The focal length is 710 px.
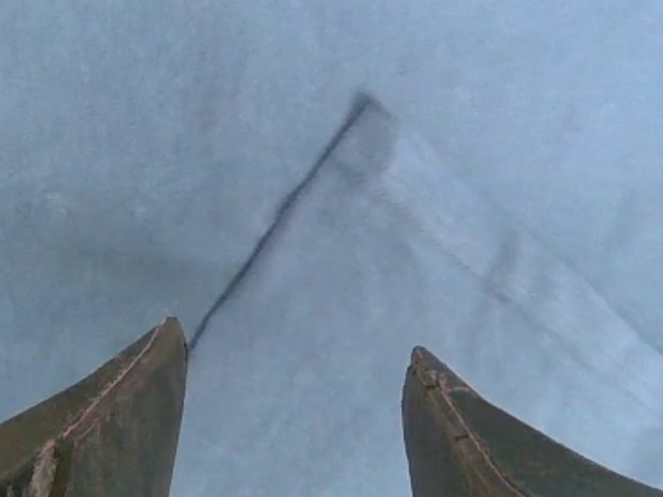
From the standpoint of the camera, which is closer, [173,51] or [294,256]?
[173,51]

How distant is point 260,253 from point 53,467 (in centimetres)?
11.0

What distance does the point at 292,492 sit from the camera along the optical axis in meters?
0.21

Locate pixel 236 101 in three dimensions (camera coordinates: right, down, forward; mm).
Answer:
(-24, -37, 180)

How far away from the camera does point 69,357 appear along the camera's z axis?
179 millimetres

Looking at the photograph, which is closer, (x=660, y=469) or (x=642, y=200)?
(x=642, y=200)

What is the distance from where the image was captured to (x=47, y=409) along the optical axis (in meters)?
0.10

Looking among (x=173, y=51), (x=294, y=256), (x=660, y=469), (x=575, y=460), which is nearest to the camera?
(x=575, y=460)

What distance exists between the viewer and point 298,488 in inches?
8.23

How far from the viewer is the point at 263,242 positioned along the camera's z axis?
19.0cm

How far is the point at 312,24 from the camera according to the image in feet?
0.60

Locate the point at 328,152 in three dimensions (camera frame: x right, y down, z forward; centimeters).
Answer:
(-0.1, -2.6, 19.1)

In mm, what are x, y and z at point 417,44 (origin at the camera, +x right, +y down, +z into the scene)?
(23, -55, 193)

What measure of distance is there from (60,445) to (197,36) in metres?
0.11

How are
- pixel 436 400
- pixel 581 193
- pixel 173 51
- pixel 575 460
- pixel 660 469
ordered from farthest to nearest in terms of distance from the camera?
pixel 660 469
pixel 581 193
pixel 173 51
pixel 436 400
pixel 575 460

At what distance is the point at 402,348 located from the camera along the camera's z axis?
0.21 m

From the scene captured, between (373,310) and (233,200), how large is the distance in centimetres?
5.3

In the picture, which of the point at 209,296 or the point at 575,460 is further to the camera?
the point at 209,296

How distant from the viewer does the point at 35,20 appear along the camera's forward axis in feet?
0.52

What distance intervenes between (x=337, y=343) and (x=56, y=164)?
90mm

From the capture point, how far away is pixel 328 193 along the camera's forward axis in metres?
0.19

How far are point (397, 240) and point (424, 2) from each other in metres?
0.07

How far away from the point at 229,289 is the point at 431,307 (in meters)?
0.06
